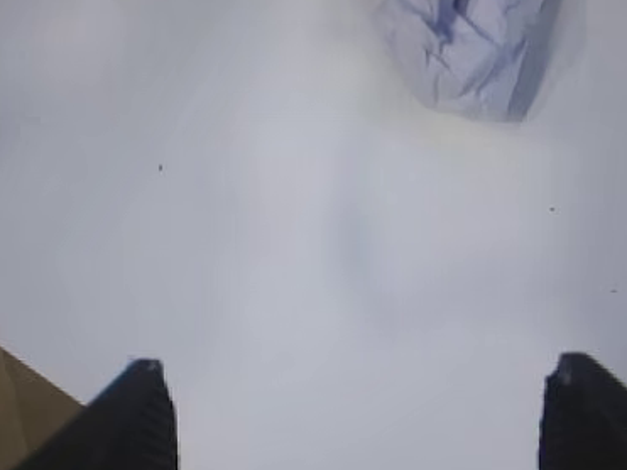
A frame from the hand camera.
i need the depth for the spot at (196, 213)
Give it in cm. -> 34 cm
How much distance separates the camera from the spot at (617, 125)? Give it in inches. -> 11 in
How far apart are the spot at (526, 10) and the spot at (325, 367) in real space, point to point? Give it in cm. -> 15 cm
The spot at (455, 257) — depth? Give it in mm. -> 303 mm
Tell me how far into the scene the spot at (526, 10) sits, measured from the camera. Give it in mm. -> 271 mm
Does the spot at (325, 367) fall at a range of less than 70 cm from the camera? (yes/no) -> yes
